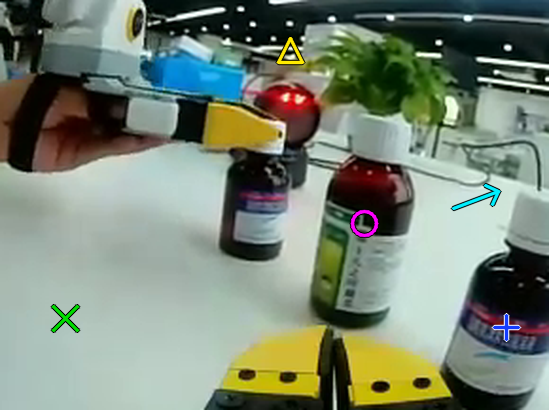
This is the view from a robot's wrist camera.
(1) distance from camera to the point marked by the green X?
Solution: approx. 18.1 centimeters
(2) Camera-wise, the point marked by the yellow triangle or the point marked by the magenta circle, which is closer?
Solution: the point marked by the magenta circle
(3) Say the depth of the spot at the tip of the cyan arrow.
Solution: approx. 71.1 centimeters
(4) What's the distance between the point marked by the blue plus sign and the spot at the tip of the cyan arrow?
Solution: approx. 68.1 centimeters
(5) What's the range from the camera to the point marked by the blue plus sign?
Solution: approx. 13.4 centimeters
